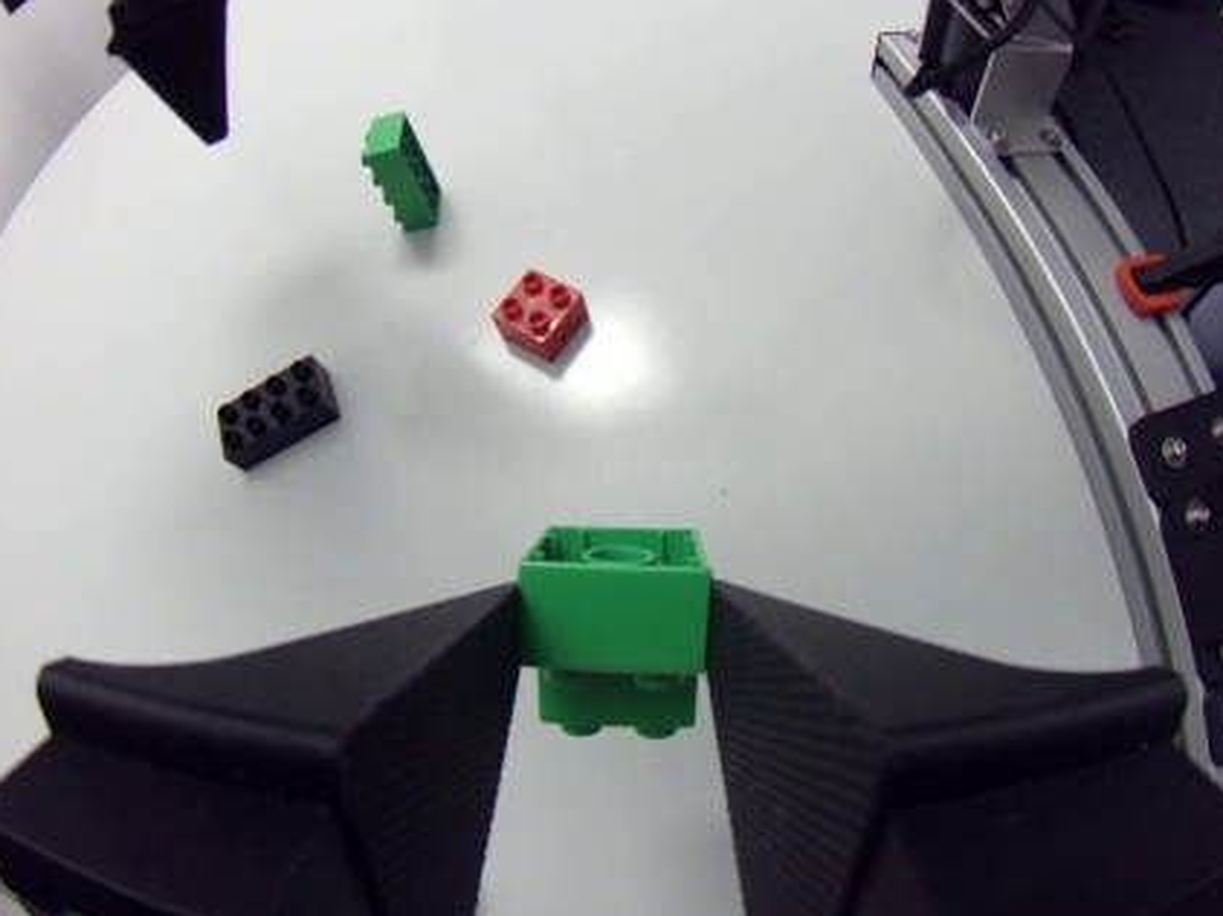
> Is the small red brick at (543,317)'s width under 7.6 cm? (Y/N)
Y
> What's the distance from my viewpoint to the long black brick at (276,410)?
29.6 cm
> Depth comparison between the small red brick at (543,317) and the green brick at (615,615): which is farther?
The small red brick
